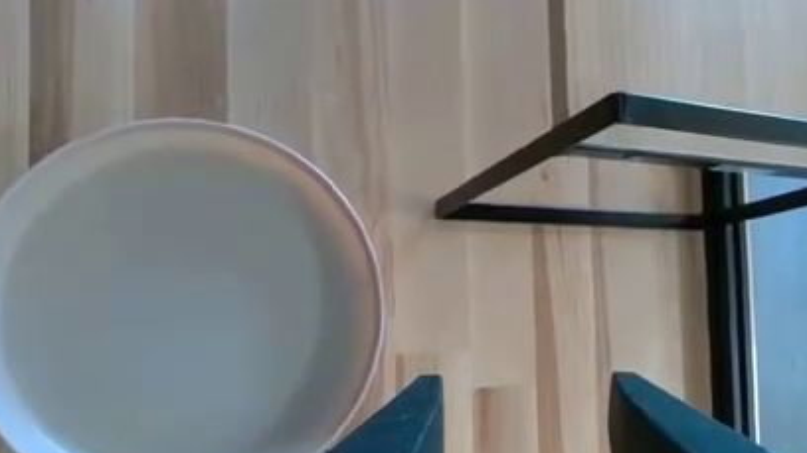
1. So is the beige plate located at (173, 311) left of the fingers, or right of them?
left
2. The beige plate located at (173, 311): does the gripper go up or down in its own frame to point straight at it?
down
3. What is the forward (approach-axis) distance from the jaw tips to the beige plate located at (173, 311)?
7.8 in
